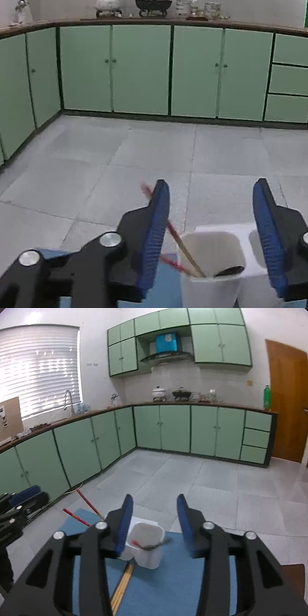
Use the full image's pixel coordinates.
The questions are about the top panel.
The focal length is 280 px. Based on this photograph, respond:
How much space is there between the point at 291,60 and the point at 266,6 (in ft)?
2.257

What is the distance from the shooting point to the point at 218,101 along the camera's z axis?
6.688ft

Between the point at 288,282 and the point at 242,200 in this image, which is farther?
the point at 242,200

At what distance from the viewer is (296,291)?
72mm

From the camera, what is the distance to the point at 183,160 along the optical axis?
169.5 centimetres

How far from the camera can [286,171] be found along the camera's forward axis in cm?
153.0

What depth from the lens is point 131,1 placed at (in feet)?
7.422

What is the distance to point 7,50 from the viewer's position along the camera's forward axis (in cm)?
145.0

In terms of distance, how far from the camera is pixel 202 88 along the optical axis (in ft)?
6.615

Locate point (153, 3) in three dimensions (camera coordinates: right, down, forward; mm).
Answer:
(-45, -1162, 1959)

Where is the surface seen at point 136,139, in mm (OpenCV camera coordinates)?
(-122, -97, 1939)

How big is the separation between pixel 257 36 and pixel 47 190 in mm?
1680

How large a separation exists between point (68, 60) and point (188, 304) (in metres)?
2.154

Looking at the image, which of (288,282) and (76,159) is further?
(76,159)

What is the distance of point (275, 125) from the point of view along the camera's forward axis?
204.3 centimetres

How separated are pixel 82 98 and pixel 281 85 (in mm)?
1590

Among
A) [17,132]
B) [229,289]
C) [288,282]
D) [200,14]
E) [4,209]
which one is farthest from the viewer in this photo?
[200,14]

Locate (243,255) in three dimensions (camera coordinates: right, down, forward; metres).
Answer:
(0.093, 0.114, 0.281)

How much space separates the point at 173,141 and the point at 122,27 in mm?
911

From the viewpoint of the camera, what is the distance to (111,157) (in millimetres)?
1734

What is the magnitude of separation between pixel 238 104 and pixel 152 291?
186.1 centimetres

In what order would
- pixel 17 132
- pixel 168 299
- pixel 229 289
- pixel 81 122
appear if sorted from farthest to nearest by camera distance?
pixel 81 122
pixel 17 132
pixel 168 299
pixel 229 289

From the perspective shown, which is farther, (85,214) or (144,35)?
(144,35)
